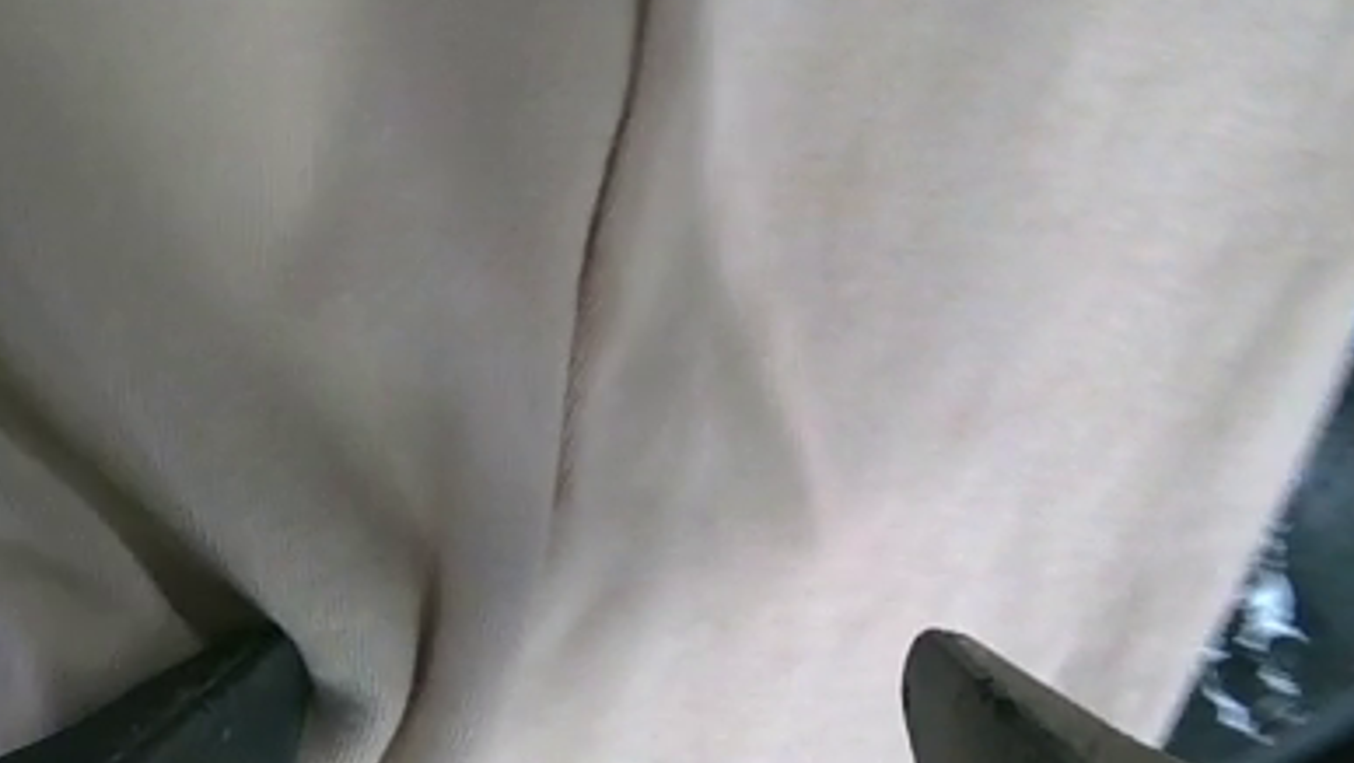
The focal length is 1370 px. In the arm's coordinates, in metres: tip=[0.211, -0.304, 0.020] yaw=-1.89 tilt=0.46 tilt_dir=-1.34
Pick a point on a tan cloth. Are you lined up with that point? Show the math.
Tan cloth: pixel (85, 57)
Going straight down, the gripper lands at: (547, 587)
Offset right in the picture ≈ -0.038 m
Offset up in the picture ≈ 0.065 m
Picture right, in the arm's axes = (cos(yaw), sin(yaw)) = (cos(-1.89), sin(-1.89)) = (-0.314, -0.949)
Picture up, in the arm's axes = (-sin(yaw), cos(yaw)) = (0.949, -0.314)
Move = offset right · picture right + offset up · picture up = -0.038 · (-0.314, -0.949) + 0.065 · (0.949, -0.314) = (0.074, 0.016) m
New position = tip + move = (0.211, -0.304) + (0.074, 0.016) = (0.285, -0.288) m
Distance to move = √(0.074² + 0.016²) = 0.076 m
Lined up (within 0.02 m)? 0.076 ≥ 0.02, so no
